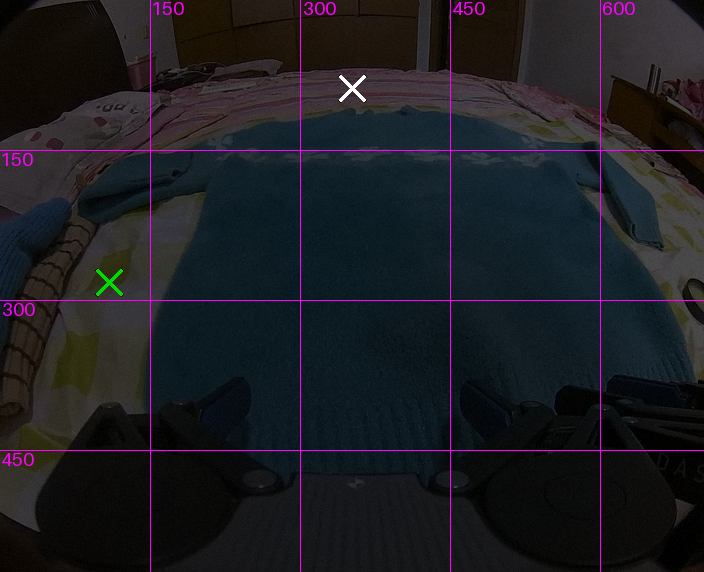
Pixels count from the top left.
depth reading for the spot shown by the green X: 245 millimetres
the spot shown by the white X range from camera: 737 millimetres
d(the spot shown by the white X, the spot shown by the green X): 774 millimetres
